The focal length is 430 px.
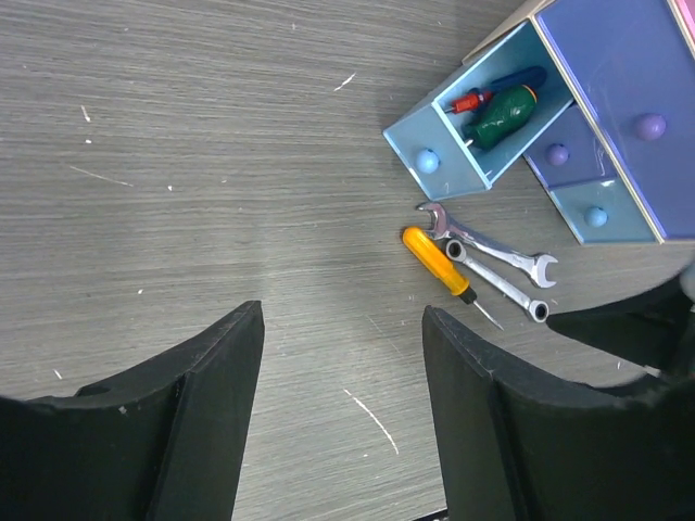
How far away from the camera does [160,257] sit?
0.946 ft

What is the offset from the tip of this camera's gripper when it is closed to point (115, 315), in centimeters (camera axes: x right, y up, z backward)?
(-15.0, -1.8, -12.9)

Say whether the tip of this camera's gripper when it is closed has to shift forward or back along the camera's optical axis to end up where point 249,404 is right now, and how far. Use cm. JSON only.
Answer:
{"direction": "back", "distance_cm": 2.3}

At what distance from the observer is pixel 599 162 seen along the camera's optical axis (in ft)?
1.173

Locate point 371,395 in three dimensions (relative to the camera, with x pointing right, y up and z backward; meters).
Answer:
(0.020, -0.110, -0.352)

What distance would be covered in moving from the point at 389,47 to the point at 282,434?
325 millimetres

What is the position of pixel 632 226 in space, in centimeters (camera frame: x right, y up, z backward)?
(25.7, 3.3, -38.1)

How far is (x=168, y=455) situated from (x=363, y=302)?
282 millimetres

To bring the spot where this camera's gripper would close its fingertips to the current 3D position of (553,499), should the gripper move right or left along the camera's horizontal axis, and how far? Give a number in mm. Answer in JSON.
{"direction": "right", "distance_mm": 32}

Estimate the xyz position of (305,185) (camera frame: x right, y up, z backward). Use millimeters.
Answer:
(-32, 59, -328)

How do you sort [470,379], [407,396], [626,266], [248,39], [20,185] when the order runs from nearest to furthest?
[470,379] < [20,185] < [248,39] < [407,396] < [626,266]

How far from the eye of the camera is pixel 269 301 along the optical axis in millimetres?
318

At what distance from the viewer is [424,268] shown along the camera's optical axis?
0.370m

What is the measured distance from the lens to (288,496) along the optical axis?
32.5 cm

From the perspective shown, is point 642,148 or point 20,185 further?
point 642,148

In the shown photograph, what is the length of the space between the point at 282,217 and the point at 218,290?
0.071 metres

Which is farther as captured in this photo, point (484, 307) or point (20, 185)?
point (484, 307)

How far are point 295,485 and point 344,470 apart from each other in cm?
4.1

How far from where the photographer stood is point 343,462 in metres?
0.342

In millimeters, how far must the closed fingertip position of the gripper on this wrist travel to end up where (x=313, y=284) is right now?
183

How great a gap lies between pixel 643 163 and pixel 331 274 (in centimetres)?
26.1

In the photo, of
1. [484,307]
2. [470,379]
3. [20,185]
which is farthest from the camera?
[484,307]

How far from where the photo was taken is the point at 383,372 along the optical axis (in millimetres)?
356

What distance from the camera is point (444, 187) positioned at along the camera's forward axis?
1.124 feet

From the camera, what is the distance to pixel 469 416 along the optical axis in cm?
9.1

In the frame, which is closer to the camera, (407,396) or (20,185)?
(20,185)

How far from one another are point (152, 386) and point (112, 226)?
0.786ft
